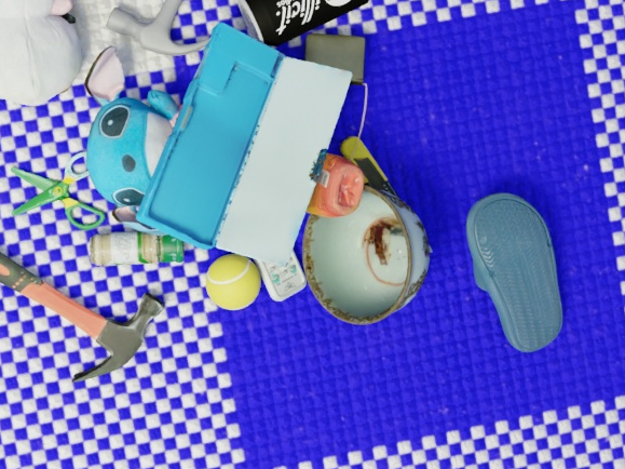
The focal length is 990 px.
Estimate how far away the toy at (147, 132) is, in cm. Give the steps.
Opposite edges: (114, 47), (152, 234)
Actual span across the view ≈ 22.0 cm
Span in pixels = sqrt((152 - 114)^2 + (234 - 47)^2) = 191 px
Depth = focal length * actual span / span in pixels = 990 * 22.0 / 191 = 114.0 cm
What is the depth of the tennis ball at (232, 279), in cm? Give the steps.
Opposite edges: (204, 282), (261, 282)
Actual span across the view ≈ 6.7 cm
Span in pixels = 261 - 204 = 57 px
Depth = focal length * actual span / span in pixels = 990 * 6.7 / 57 = 116.4 cm
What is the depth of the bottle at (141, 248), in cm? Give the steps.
Opposite edges: (87, 249), (183, 245)
Actual span across the view ≈ 11.4 cm
Span in pixels = sqrt((183 - 87)^2 + (249 - 245)^2) = 96 px
Depth = focal length * actual span / span in pixels = 990 * 11.4 / 96 = 117.6 cm
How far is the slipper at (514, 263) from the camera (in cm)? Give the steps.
Opposite edges: (498, 193), (530, 353)
Actual span across the view ≈ 19.8 cm
Span in pixels = sqrt((530 - 498)^2 + (353 - 193)^2) = 163 px
Depth = focal length * actual span / span in pixels = 990 * 19.8 / 163 = 120.3 cm
